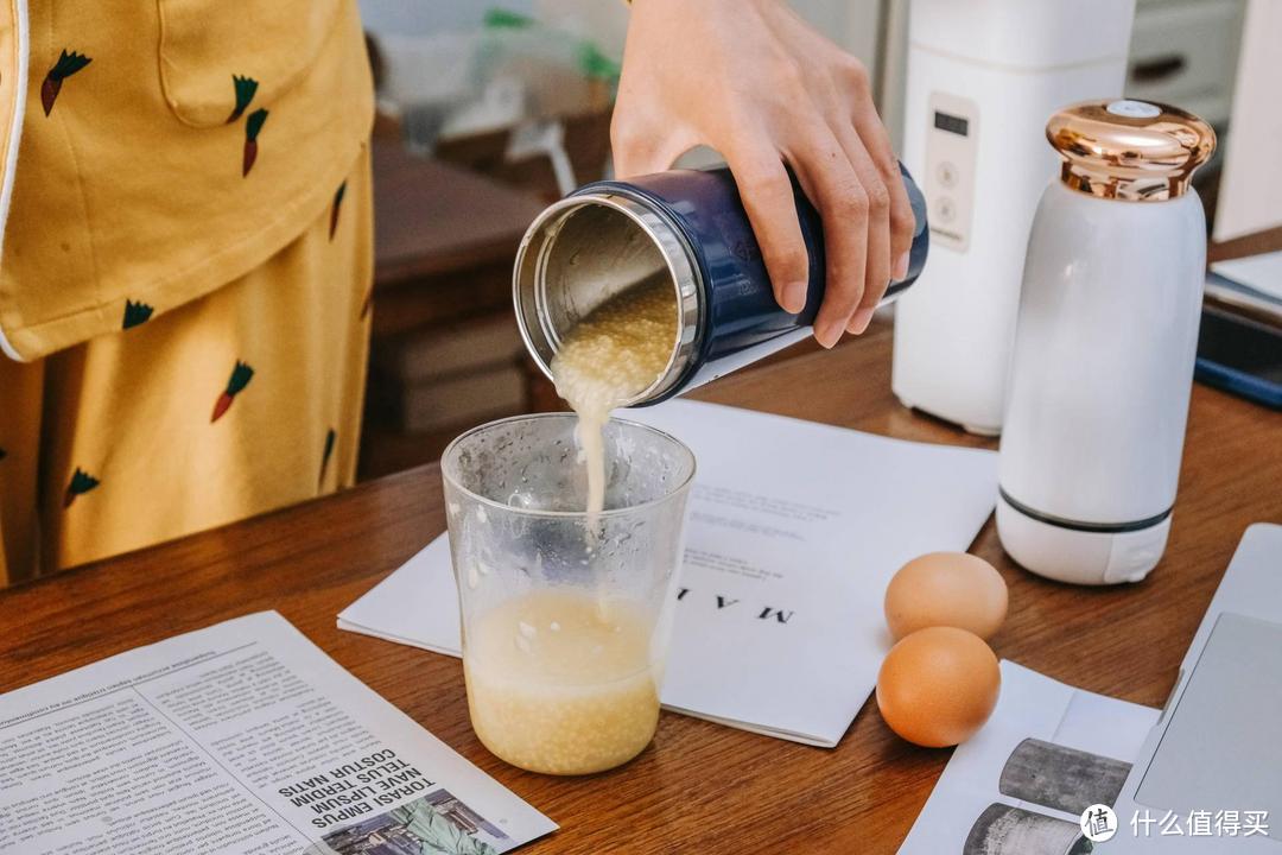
Q1. Tell me if the blue travel mug @ <678, 254> is wider than 5cm.
A1. yes

Q2. Work out how far the magazine page @ <765, 565> is from the camera's viewpoint. Measure in cm.
A2. approximately 93.2cm

Q3. How much is the width of the white water bottle @ <1105, 346>? Measure in cm.
A3. approximately 7.3cm

Q4. What's the grasp width for the brown egg @ <939, 686>? Measure in cm.
A4. approximately 4.3cm

Q5. how far away is the white water bottle @ <1105, 346> from the glass cup @ <564, 587>
Measure in cm.
A5. approximately 25.0cm

Q6. gripper aperture needed for the glass cup @ <564, 587>? Measure in cm.
A6. approximately 7.9cm

